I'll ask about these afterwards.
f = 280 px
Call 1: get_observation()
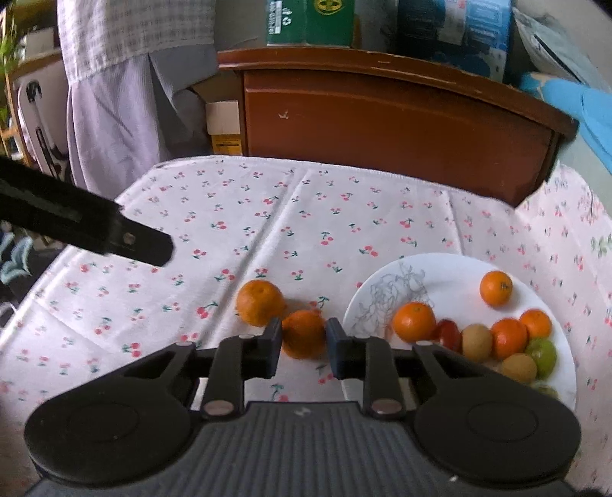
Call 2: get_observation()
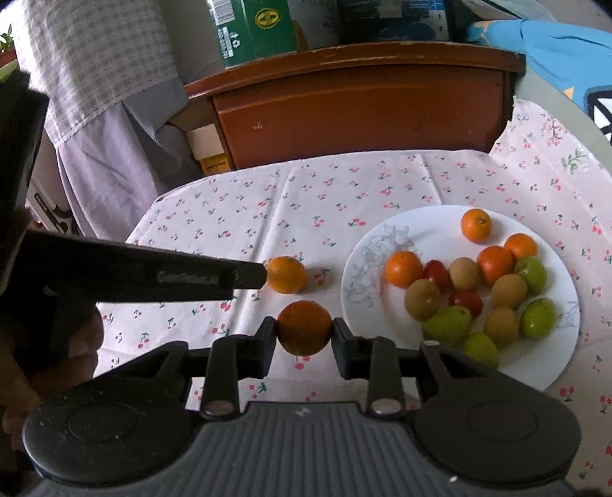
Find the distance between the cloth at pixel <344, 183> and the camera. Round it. 14 inches
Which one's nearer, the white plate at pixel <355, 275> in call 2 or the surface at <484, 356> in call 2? The surface at <484, 356> in call 2
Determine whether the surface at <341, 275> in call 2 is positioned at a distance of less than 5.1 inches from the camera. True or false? False
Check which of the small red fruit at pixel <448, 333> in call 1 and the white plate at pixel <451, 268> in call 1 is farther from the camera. The white plate
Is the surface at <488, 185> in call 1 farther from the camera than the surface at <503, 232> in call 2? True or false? True
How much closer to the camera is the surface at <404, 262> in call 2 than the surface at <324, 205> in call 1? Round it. 4 inches
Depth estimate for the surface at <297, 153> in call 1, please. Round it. 15 inches
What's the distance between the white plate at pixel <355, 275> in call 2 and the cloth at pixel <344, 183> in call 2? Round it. 7 inches
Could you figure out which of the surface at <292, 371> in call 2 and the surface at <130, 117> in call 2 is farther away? The surface at <130, 117> in call 2
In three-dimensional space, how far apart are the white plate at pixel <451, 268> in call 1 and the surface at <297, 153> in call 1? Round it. 10 inches
